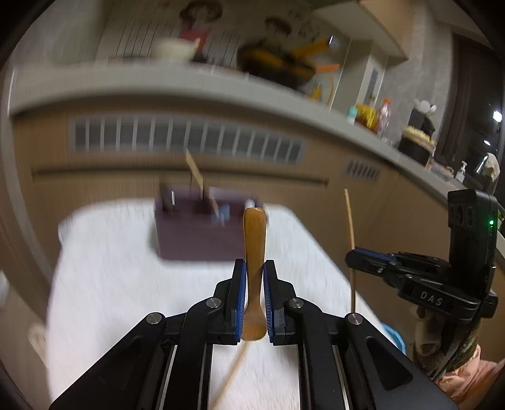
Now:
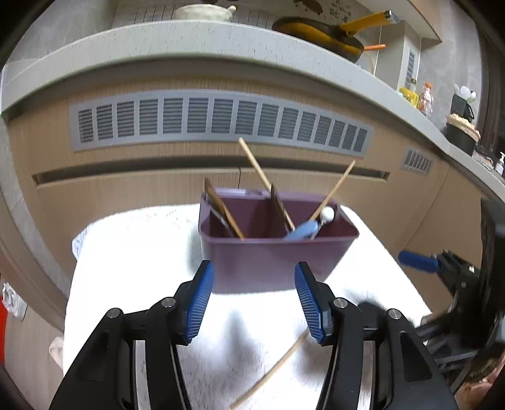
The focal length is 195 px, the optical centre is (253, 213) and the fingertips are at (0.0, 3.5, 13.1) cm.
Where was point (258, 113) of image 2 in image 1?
[205, 131]
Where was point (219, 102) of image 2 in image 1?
[177, 123]
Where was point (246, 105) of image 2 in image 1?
[196, 126]
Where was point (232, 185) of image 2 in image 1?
[184, 185]
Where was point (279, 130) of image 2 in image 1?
[221, 145]
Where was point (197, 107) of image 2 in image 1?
[161, 126]
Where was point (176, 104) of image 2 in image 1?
[146, 123]
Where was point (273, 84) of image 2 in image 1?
[217, 110]
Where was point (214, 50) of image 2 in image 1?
[173, 89]
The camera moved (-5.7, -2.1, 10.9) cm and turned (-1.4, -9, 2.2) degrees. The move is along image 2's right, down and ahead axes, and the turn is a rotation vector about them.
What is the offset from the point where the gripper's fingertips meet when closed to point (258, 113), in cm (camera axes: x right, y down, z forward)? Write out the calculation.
Match in image 1: (205, 131)
Lens distortion: too large to triangulate
Estimated depth ~ 28.0 cm
Right of the camera ~ 0.9 cm
Down from the camera ~ -16.0 cm
Offset = (right, down, depth) - fingertips = (0.9, -16.0, 28.0) - (0.0, 3.5, 13.1) = (0.9, -19.5, 14.9) cm
Would closing now pinch that exact spot? no
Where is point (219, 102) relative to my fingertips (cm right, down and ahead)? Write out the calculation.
Match in image 1: (177, 123)
Lens distortion: large, but it has little effect on this depth
With the camera's turn undone = (177, 123) rotated by (1.4, 9, -2.2) degrees = (207, 124)
Disparity in y = 124 - 102 = 22 px
Pixels from centre = 124 - 213 = -89 px
Depth = (focal length * move down - pixels from centre * move ahead) / disparity = (195 * (-2.1) - (-89) * 10.9) / 22 = (-409.5 - (-970.1)) / 22 = 560.6 / 22 = 25.5 cm
Right of the camera ~ -5.0 cm
Down from the camera ~ -16.7 cm
Offset = (right, down, depth) - fingertips = (-5.0, -16.7, 25.5) - (0.0, 3.5, 13.1) = (-5.0, -20.2, 12.4) cm
Would closing now pinch that exact spot? no
